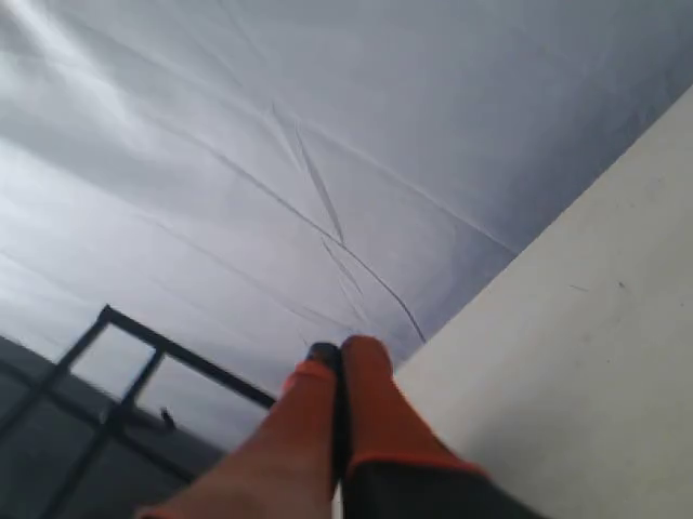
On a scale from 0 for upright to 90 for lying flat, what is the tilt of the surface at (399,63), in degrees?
0

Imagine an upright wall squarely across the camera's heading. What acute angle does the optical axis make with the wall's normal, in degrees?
11

